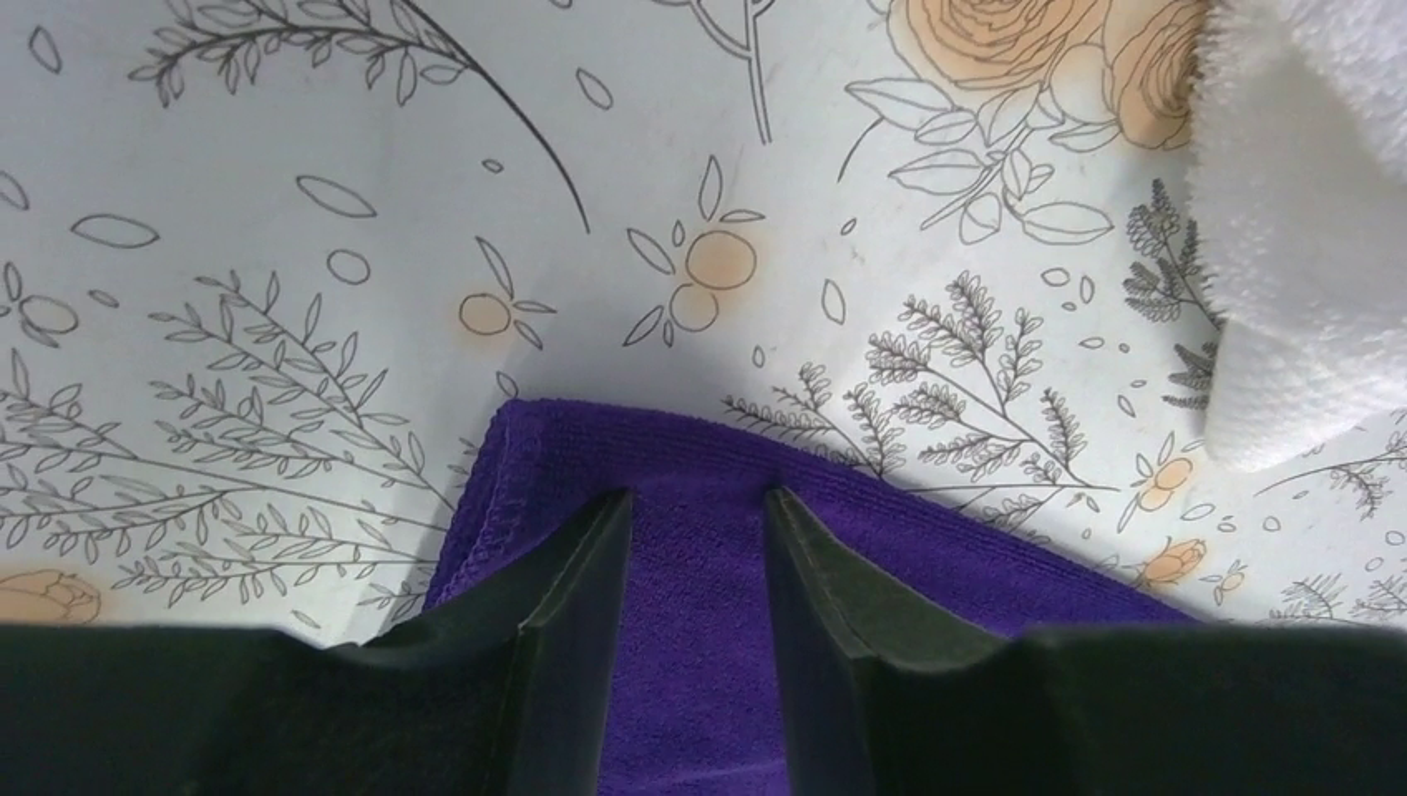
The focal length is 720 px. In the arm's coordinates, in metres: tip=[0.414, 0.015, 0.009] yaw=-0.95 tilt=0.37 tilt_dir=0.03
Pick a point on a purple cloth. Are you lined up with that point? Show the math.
Purple cloth: at (696, 713)
Going straight down, the gripper lands at: (693, 495)
Gap right in the picture ~ -0.001 m
Gap up in the picture ~ -0.075 m
Picture right, in the arm's axes = (cos(yaw), sin(yaw)) = (cos(-0.95), sin(-0.95)) = (0.582, -0.813)
Picture up, in the arm's axes = (-sin(yaw), cos(yaw)) = (0.813, 0.582)
Move = gap right * picture right + gap up * picture up = -0.001 * (0.582, -0.813) + (-0.075) * (0.813, 0.582) = (-0.062, -0.043) m
Target = tip + move = (0.414, 0.015) + (-0.062, -0.043) = (0.352, -0.028) m
Length of the move = sqrt((-0.062)**2 + (-0.043)**2) = 0.075 m
Lined up (within 0.02 m)? 0.075 >= 0.02, so no
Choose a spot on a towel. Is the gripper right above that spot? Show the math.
Towel: at (1296, 181)
Going straight down, the gripper lands at: (693, 495)
Gap right in the picture ~ 0.091 m
Gap up in the picture ~ 0.067 m
Picture right, in the arm's axes = (cos(yaw), sin(yaw)) = (cos(-0.95), sin(-0.95)) = (0.582, -0.813)
Picture up, in the arm's axes = (-sin(yaw), cos(yaw)) = (0.813, 0.582)
Move = gap right * picture right + gap up * picture up = 0.091 * (0.582, -0.813) + 0.067 * (0.813, 0.582) = (0.107, -0.035) m
Target = tip + move = (0.414, 0.015) + (0.107, -0.035) = (0.521, -0.020) m
Length of the move = sqrt(0.107**2 + (-0.035)**2) = 0.113 m
Lined up (within 0.02 m)? 0.113 >= 0.02, so no
